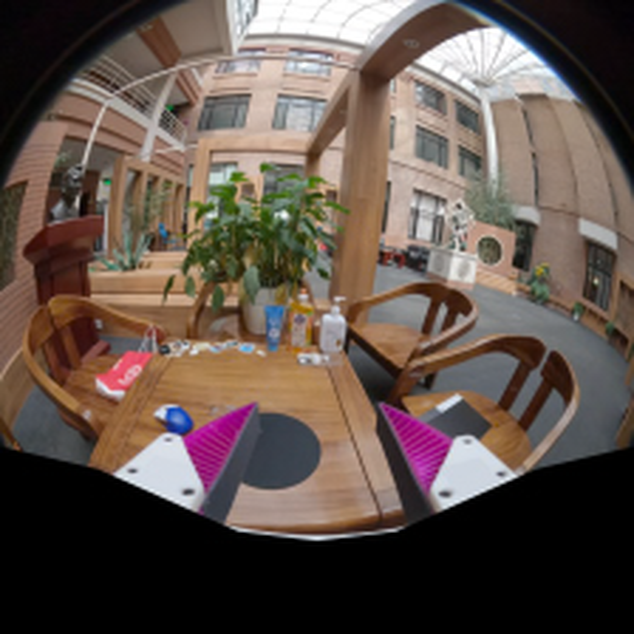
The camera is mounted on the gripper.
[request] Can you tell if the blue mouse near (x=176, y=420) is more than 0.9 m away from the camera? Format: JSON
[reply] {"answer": false}
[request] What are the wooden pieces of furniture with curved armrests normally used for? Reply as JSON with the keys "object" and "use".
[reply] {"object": "wooden armchair", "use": "sitting on"}
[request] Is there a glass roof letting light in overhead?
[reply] Yes, there is a glazed roof overhead.
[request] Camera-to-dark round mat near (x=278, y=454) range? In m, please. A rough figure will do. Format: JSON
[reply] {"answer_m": 0.44}
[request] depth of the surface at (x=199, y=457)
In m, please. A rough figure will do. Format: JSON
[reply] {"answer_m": 0.09}
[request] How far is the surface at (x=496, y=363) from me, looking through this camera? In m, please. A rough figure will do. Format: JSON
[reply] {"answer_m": 2.09}
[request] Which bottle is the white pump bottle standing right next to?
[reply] The yellowish-orange bottle
